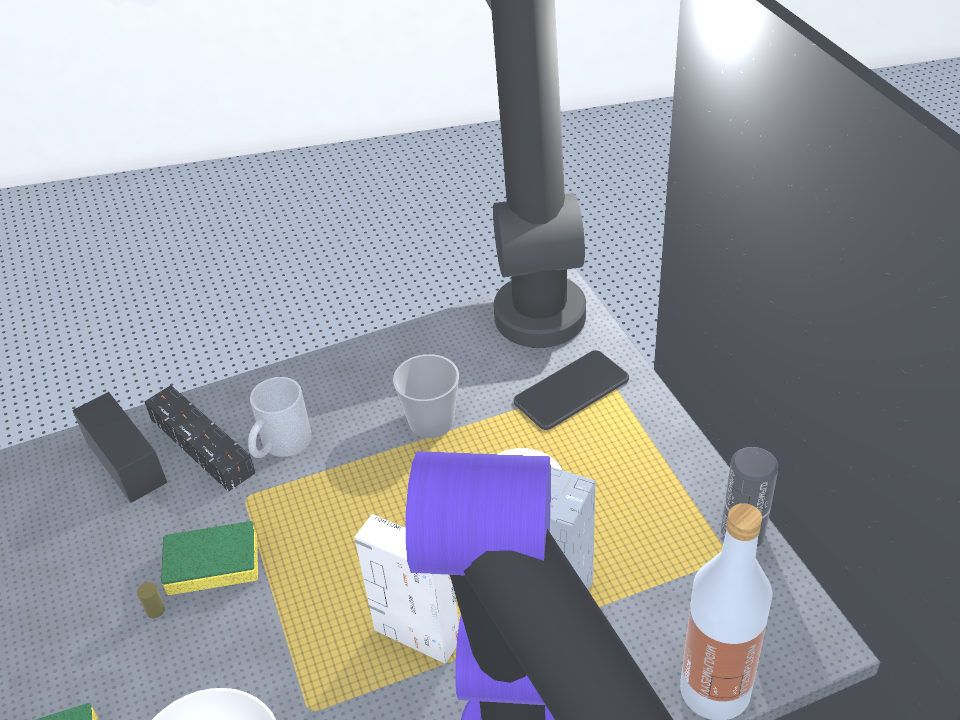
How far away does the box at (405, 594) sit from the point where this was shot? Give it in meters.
1.21 metres

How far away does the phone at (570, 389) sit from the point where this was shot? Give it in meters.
1.56 metres

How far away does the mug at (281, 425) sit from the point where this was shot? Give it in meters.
1.47 metres

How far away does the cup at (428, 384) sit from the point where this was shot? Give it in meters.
1.54 metres

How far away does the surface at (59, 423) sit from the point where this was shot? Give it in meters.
2.86 metres

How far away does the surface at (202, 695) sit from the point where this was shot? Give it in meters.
1.20 metres

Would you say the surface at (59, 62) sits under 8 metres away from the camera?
yep

